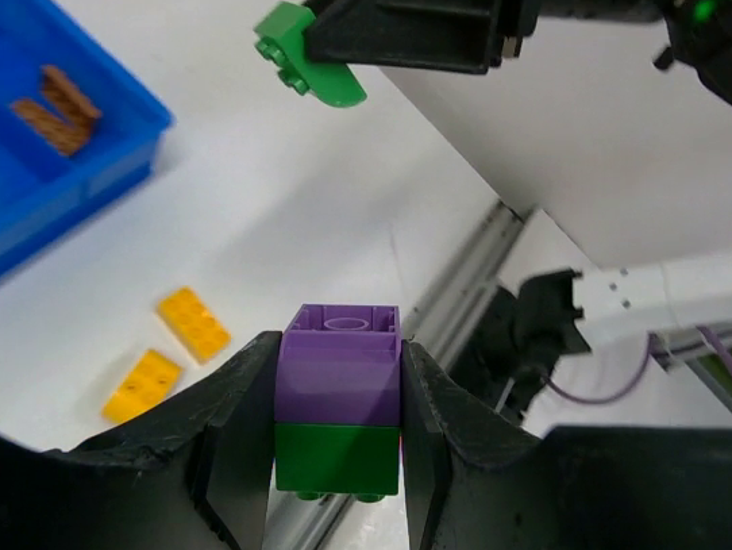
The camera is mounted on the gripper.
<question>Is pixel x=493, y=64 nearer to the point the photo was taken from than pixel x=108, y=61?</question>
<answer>Yes</answer>
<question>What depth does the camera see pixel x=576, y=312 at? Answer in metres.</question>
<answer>0.501 m</answer>
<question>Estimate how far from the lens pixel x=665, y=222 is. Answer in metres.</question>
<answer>0.735 m</answer>
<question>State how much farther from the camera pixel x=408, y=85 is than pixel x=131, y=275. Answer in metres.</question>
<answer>0.344 m</answer>
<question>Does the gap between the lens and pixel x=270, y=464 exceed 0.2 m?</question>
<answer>No</answer>
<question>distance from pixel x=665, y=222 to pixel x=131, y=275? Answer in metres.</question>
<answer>0.681 m</answer>
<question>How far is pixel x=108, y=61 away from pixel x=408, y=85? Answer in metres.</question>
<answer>0.470 m</answer>
